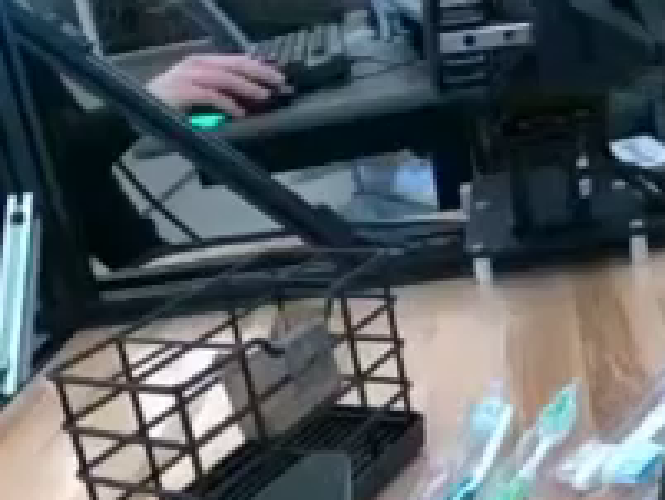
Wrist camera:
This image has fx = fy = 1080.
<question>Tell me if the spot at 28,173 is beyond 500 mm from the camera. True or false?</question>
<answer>True.</answer>
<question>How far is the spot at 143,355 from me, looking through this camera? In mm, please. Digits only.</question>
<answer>733</answer>
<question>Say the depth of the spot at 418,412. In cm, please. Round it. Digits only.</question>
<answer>53</answer>
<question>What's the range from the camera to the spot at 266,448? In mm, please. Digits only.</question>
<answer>524</answer>
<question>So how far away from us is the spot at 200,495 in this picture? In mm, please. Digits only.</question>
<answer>496</answer>
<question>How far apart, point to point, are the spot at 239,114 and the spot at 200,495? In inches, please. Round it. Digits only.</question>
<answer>30</answer>
